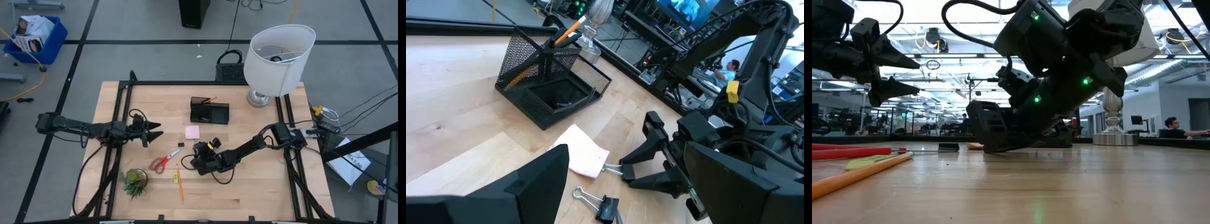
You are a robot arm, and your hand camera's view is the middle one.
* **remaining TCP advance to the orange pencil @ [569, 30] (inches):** 10.3
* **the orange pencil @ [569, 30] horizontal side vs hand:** left
